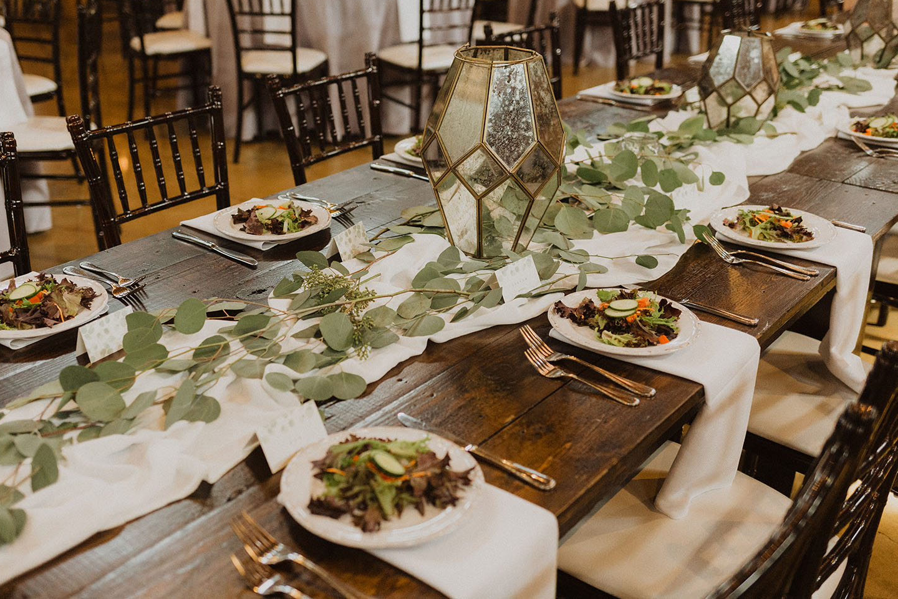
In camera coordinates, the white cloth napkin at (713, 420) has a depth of 1.572 m.
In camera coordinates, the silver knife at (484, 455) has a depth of 1.383 m.
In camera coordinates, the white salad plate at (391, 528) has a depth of 1.248 m.
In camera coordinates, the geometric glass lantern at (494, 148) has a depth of 1.742 m.
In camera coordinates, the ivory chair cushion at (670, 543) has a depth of 1.628 m.
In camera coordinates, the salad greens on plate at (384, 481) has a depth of 1.274 m.
